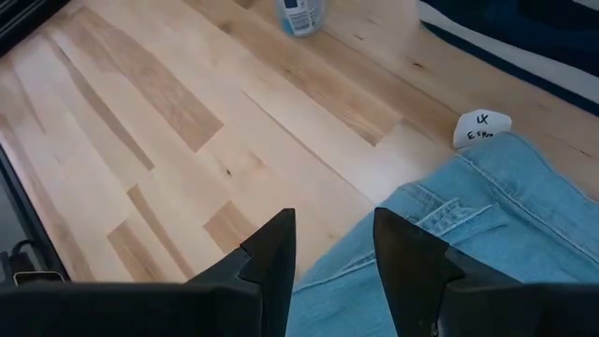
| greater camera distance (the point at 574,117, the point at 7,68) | the point at 7,68 |
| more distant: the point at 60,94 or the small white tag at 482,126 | the point at 60,94 |
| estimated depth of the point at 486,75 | 30cm |
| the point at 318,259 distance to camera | 27cm |
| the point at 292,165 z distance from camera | 32cm |
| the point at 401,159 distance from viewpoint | 29cm |
